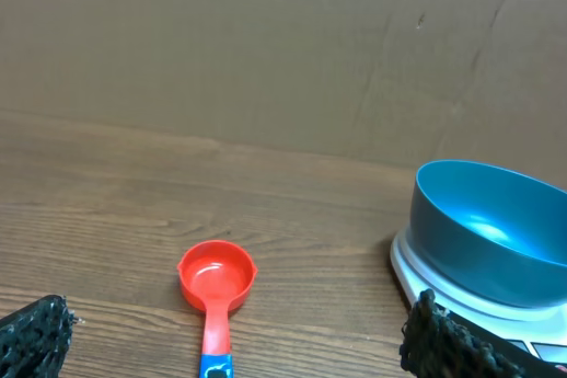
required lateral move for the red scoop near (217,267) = left
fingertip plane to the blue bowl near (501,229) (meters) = 0.253
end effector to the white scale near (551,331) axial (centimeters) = 14.4
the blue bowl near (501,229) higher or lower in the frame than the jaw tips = higher
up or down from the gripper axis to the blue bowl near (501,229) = down
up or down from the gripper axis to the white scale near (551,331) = down
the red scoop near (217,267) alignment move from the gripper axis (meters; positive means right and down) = -0.024, 0.134
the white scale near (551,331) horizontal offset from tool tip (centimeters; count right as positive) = 25.9
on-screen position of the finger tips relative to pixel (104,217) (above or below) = below
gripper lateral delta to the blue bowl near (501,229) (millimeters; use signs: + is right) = 278
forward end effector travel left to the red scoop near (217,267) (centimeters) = 19.0
